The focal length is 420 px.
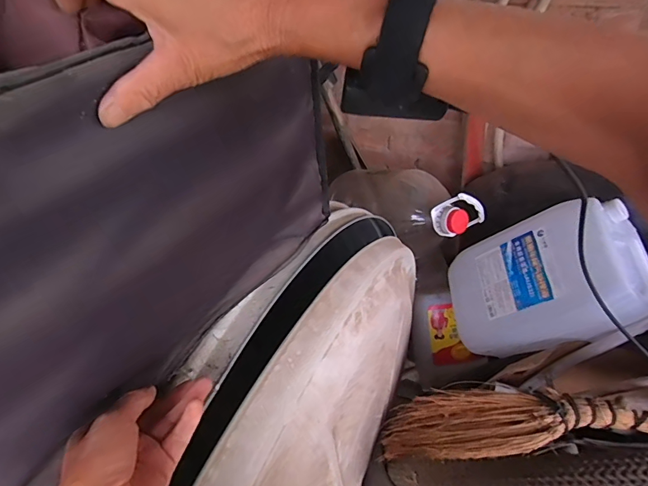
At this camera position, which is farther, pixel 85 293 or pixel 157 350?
pixel 157 350

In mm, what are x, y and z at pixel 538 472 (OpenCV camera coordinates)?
(240, 256, 459)

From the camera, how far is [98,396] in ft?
1.023

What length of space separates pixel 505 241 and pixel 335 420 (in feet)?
2.195

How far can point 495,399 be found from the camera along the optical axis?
698mm

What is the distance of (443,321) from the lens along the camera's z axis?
41.73 inches

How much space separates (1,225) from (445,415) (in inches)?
26.61

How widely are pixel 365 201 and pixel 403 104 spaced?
1102 mm

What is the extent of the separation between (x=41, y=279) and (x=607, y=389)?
93.9 centimetres

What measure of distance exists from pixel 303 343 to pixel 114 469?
0.198 metres

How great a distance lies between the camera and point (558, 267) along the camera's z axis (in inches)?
32.20

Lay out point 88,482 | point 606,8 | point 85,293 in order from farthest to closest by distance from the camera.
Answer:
point 606,8
point 85,293
point 88,482

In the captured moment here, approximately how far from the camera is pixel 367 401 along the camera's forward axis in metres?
0.611

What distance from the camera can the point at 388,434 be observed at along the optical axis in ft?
2.277

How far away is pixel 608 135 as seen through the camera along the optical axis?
0.207 meters

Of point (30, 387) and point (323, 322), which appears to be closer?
point (30, 387)

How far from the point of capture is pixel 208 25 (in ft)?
0.711

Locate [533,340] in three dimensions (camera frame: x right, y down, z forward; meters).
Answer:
(0.452, 0.209, 0.881)

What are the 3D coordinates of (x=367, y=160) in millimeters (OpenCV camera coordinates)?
(151, -282, 1414)

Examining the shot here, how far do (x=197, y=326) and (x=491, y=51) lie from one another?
1.079ft

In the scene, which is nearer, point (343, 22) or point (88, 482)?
point (343, 22)

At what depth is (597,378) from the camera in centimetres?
83.1

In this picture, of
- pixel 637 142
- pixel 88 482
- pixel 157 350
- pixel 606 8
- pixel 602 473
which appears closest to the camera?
pixel 637 142
